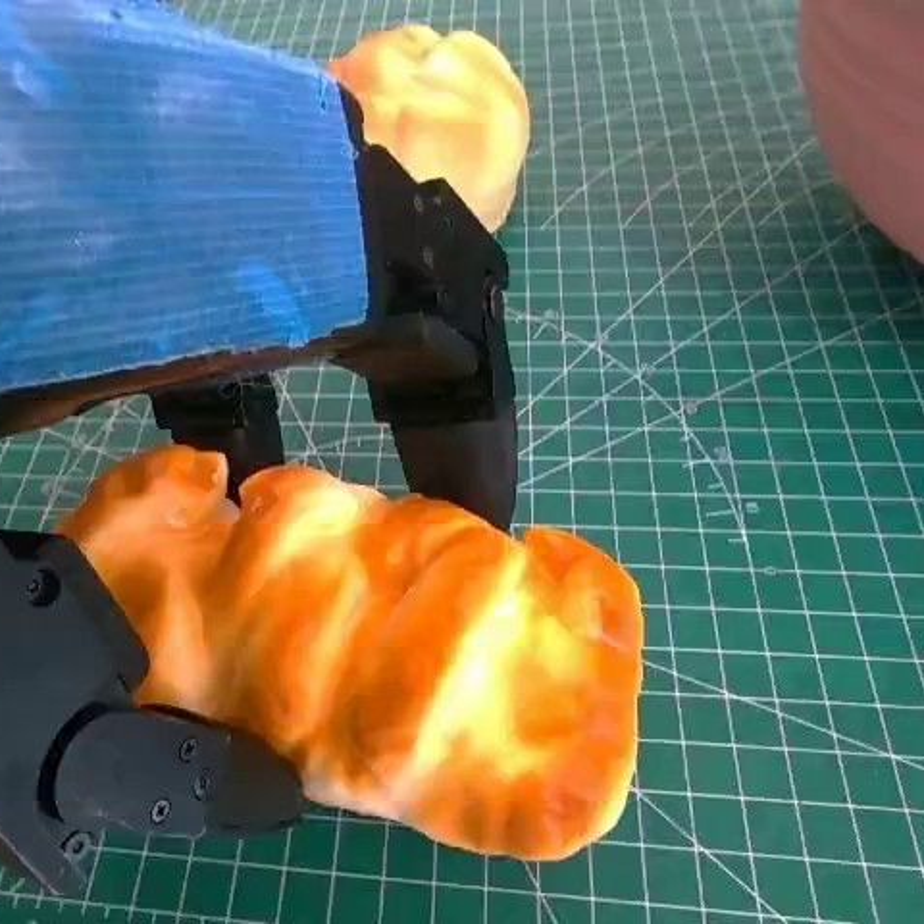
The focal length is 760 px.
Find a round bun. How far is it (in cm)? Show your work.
Pixel: (436, 108)
Edges: (362, 37), (523, 166)
Span in the image = sqrt((523 - 362)^2 + (166 - 37)^2) = 206 px
Actual span ≈ 6.1 cm
Distance from the camera = focal length * actual span / span in the image = 760 * 6.1 / 206 = 22.5 cm
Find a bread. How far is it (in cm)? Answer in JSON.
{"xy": [410, 663], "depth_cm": 10.7}
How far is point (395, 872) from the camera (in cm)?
14.3
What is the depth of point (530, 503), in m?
0.184
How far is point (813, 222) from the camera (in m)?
0.226
